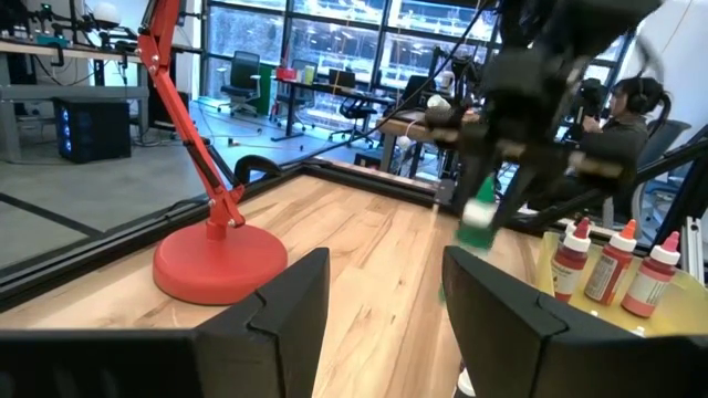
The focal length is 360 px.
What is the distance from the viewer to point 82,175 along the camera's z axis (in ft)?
8.94

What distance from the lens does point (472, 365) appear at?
84 millimetres

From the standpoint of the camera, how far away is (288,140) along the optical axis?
413.0 cm

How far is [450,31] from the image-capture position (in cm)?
376.6

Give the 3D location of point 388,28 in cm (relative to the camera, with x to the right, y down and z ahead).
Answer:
(35.8, -191.9, 392.0)

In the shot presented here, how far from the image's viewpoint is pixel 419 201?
0.77 metres

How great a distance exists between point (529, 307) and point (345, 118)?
4.22 m

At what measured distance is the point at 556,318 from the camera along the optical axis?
0.06 meters

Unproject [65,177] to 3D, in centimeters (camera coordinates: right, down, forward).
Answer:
(-215.8, -18.8, 263.2)

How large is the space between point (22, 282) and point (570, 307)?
16.97 inches

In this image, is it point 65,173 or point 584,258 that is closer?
point 584,258

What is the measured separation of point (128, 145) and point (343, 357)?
3.66 m

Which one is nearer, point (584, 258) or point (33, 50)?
point (584, 258)

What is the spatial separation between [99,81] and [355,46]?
2.59 meters

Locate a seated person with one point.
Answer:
[620, 123]

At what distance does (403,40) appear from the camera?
3.89 m

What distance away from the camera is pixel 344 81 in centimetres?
408.0

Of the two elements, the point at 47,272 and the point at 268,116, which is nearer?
the point at 47,272
